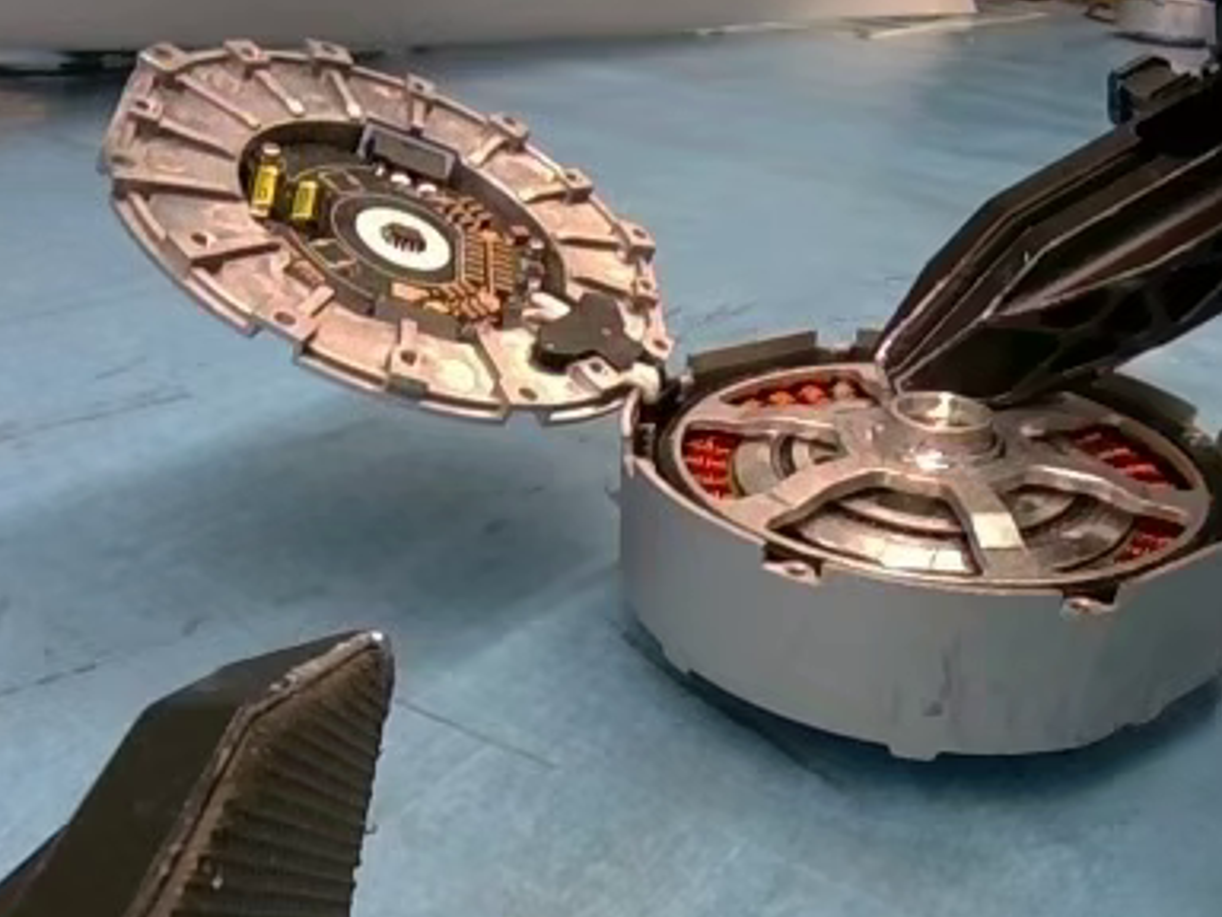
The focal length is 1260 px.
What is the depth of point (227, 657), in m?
0.18
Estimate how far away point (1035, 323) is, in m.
0.19
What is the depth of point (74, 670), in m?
0.17
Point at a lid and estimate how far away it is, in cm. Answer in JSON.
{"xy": [335, 205], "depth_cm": 19.9}
